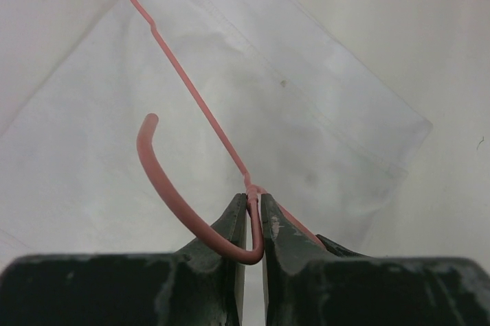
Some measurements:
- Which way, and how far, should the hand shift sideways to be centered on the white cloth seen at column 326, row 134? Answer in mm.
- Right by 72 millimetres.
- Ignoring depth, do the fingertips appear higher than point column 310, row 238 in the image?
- Yes.
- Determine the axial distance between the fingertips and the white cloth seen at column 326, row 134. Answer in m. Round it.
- 0.13 metres.
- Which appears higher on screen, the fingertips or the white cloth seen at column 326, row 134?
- The white cloth seen at column 326, row 134.
